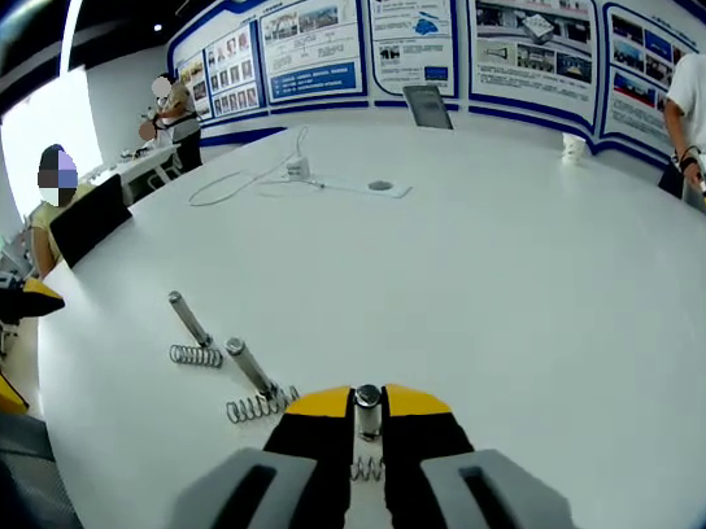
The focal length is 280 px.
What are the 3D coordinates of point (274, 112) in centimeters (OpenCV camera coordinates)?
(-87.2, -163.6, 253.3)

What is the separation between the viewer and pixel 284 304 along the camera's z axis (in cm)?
24.4

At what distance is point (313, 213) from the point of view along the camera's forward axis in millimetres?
382

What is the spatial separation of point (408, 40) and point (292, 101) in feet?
4.338

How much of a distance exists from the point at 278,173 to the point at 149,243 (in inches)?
12.20

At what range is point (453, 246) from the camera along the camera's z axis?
0.288 m

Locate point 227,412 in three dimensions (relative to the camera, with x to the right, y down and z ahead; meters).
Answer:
(-0.090, 0.105, 0.158)

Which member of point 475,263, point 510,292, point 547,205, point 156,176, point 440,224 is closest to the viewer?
point 510,292

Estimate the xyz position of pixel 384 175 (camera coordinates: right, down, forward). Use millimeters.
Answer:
(57, -162, 477)

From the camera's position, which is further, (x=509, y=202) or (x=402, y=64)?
(x=402, y=64)

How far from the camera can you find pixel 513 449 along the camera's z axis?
0.385 ft

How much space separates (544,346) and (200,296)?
33.1 cm

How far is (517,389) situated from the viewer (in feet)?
0.492

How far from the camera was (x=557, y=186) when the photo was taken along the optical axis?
413 mm

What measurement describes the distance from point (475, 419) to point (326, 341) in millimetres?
125

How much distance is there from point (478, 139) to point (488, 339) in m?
0.744

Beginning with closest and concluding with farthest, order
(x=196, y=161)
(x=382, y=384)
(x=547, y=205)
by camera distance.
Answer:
(x=382, y=384), (x=547, y=205), (x=196, y=161)

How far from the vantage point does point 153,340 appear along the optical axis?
215 millimetres

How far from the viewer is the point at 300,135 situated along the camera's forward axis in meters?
0.873

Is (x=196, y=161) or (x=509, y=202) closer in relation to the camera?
(x=509, y=202)

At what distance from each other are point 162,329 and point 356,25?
2.425 m

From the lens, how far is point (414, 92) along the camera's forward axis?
1.064m

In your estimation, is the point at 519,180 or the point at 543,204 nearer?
the point at 543,204
